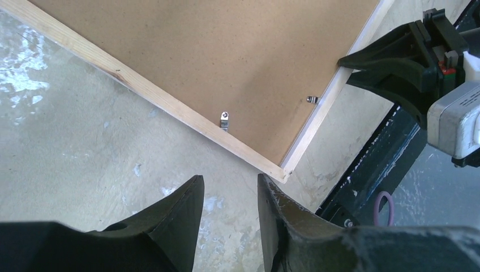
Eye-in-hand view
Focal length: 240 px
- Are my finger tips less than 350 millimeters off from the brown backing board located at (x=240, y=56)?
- Yep
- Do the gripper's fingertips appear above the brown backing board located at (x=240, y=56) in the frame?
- Nope
